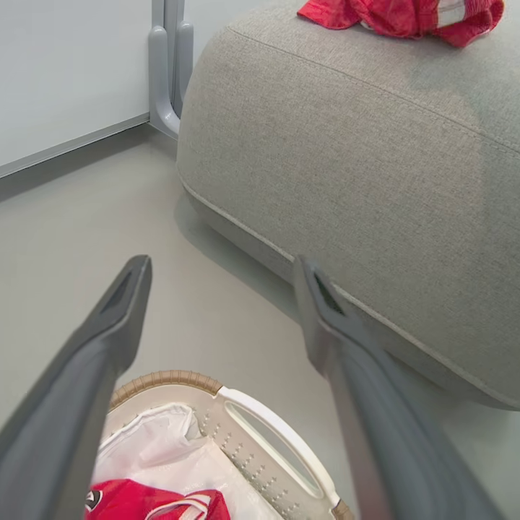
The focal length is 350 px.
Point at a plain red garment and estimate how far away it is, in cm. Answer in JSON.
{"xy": [457, 20], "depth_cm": 29.7}
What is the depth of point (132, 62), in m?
0.63
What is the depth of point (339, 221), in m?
0.37
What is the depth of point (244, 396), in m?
0.28
